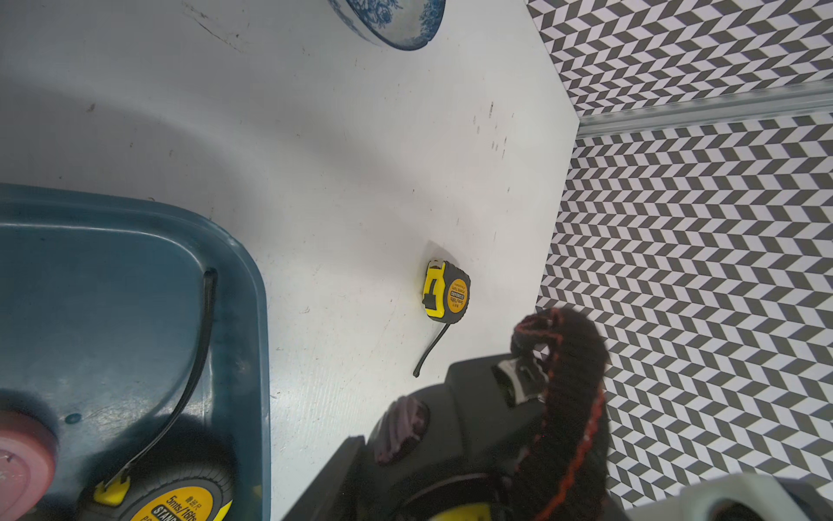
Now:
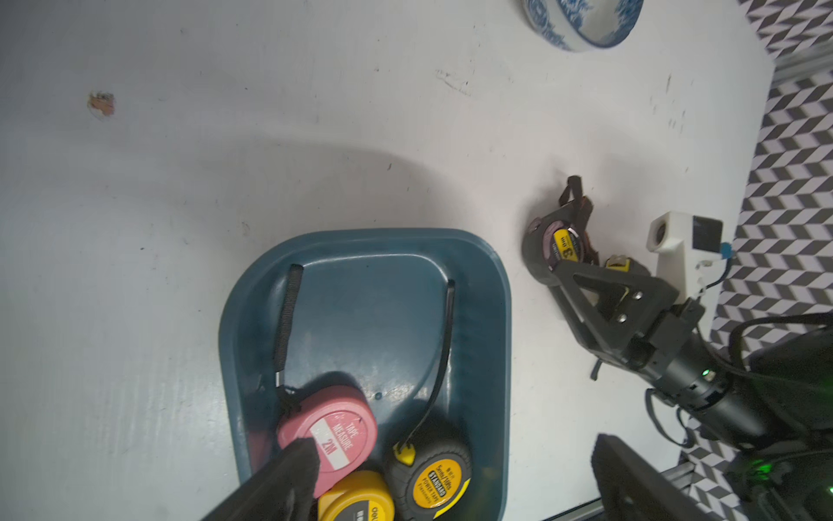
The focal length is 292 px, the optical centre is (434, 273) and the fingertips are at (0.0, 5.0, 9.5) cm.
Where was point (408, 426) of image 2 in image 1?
[130, 453]
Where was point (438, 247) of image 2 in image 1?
[178, 227]
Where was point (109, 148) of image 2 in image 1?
out of view
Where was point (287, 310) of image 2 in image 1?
out of view
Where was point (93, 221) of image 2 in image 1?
out of view
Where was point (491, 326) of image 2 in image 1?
[249, 324]
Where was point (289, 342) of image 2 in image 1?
out of view
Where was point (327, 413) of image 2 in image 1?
out of view
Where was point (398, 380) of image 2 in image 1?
[117, 395]
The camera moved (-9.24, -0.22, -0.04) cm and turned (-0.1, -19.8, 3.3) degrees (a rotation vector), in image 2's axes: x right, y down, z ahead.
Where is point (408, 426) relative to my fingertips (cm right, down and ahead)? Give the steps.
Match in image 1: (130, 453)
Lens distortion: small
Corrected for the turn = (130, 453) rotated by (0.1, 19.8, -3.3) degrees = (297, 423)
Disparity in x = 297 − 408 = -111 px
Pixels from centre = 297 − 434 = -137 px
Depth = (focal length × move right − pixels from centre × move ahead) ÷ disparity = (292 × (-9.24) − (-137) × (-0.04)) ÷ (-111) = (-2698.08 − 5.48) ÷ (-111) = -2703.56 ÷ (-111) = 24.4 cm
Right of the camera ≈ -2.2 cm
Down from the camera ≈ 12.0 cm
Offset = (right, down, depth) − fingertips = (-2.2, 12.0, 24.4) − (0.0, 5.0, 9.5) = (-2.2, 7.0, 14.9) cm
Between the fingers? no
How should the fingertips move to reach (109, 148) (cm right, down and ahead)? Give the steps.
Match in image 1: out of view, so can't triangulate
Depth ≈ 15.4 cm
Right of the camera ≈ -17.2 cm
Down from the camera ≈ -6.2 cm
Offset = (right, down, depth) − fingertips = (-17.2, -6.2, 15.4) − (0.0, 5.0, 9.5) = (-17.2, -11.2, 5.9) cm
Between the fingers? no
